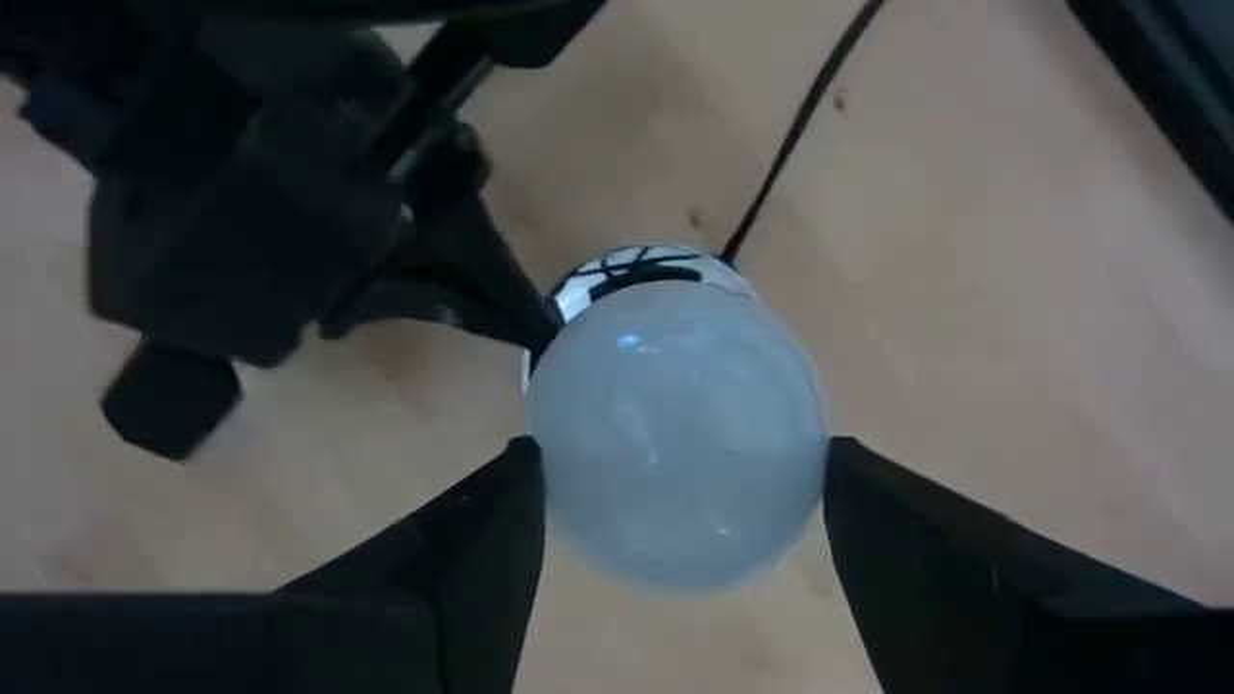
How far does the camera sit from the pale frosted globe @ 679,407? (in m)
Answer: 0.100
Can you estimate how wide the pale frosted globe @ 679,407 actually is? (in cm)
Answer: 4.8
